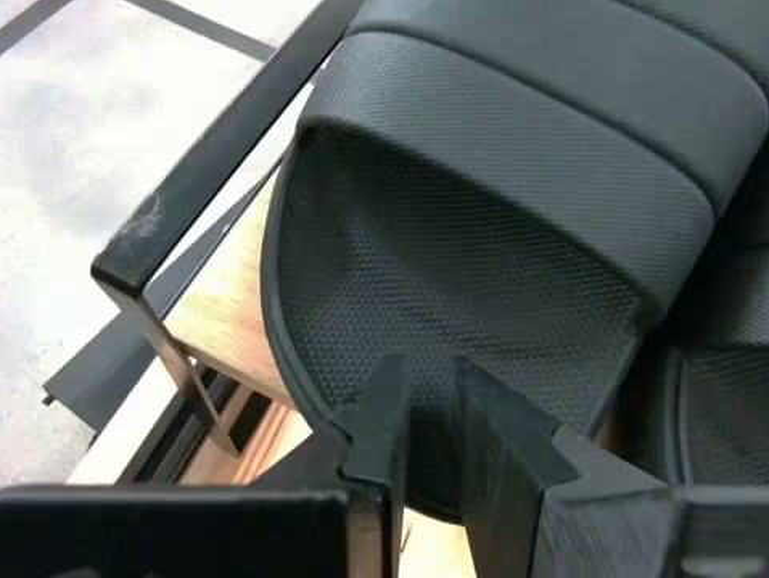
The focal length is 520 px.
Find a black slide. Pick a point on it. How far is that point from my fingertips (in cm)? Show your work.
Where the fingertips would meet: at (436, 384), depth ≈ 11.0 cm
Black slide: at (533, 129), depth ≈ 10.5 cm
Ahead = object depth − fingertip depth = 10.5 − 11.0 = -0.5 cm
Right of the fingertips ≈ 1.9 cm
Down from the fingertips ≈ -5.2 cm
Total distance = √(ahead² + right² + down²) = √((-0.5)² + 1.9² + (-5.2)²) = 5.6 cm
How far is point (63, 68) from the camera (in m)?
1.48
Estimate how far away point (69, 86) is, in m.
1.45
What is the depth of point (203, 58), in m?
1.54
